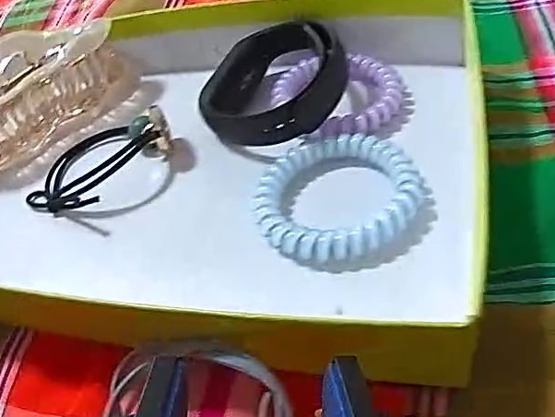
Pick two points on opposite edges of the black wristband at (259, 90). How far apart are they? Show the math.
True span ≈ 5.8 cm
Opposite edges: (200, 112), (345, 59)
Span in pixels = sqrt((345 - 200)^2 + (112 - 59)^2) = 154 px
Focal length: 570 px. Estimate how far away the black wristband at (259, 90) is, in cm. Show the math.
Distance = focal length * true span / span in pixels = 570 * 5.8 / 154 = 21.5 cm
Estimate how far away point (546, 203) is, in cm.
16.9
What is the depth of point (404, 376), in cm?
14.0
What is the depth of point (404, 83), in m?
0.214
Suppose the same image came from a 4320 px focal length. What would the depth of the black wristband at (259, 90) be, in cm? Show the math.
Distance = focal length * true span / span in pixels = 4320 * 5.8 / 154 = 162.7 cm
